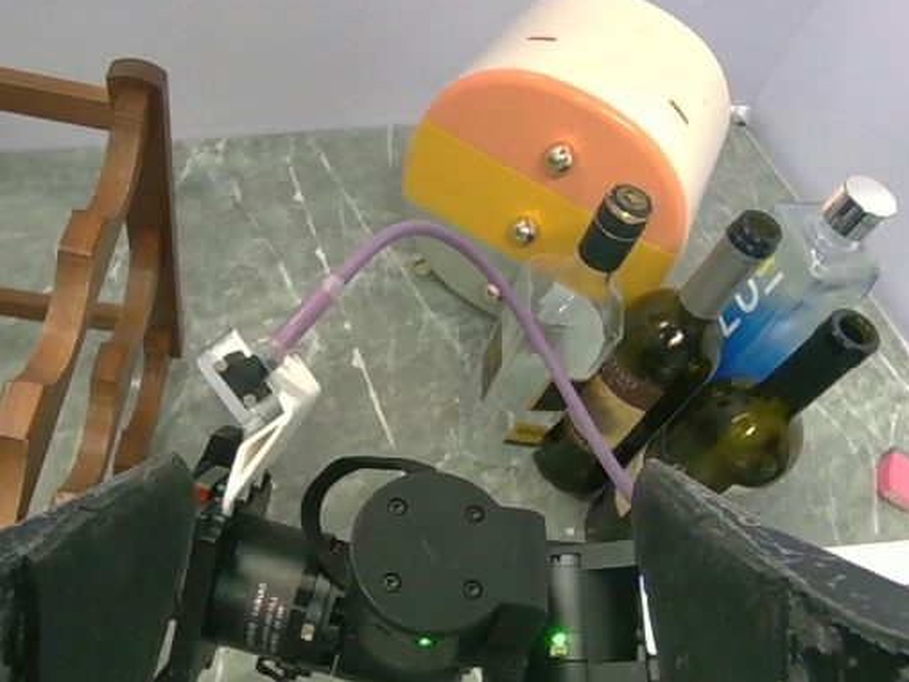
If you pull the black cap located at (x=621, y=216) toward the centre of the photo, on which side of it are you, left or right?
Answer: left
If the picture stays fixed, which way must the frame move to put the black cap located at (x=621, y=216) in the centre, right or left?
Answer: right
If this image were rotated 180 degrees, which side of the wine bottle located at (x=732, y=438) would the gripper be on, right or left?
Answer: right
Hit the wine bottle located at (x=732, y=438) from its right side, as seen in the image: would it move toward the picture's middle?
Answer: yes
